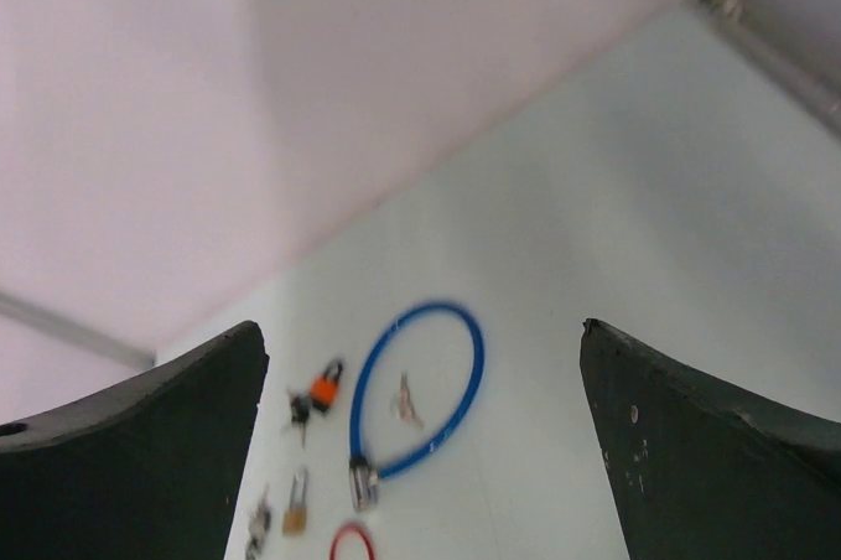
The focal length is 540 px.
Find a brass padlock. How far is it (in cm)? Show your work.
Pixel: (294, 524)
Endpoints: (294, 477), (294, 534)
Size in the image = 534 − 477 = 57 px
Real size ≈ 6.9 cm
Depth = focal length × real size ÷ size in the image = 540 × 6.9 ÷ 57 = 65.4 cm
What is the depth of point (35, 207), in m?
0.81
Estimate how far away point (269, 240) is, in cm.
91.5
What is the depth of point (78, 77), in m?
0.68
